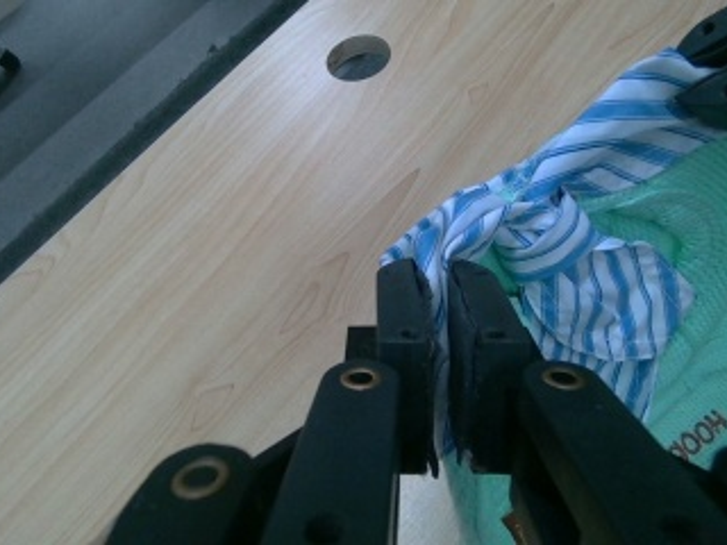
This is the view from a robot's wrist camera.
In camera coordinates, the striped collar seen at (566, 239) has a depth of 106 mm.
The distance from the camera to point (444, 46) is 355 mm.
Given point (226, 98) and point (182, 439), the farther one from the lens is point (226, 98).
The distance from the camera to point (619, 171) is 118 mm.
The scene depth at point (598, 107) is 106 mm.
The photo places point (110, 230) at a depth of 340 mm.
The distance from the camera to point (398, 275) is 97 mm.
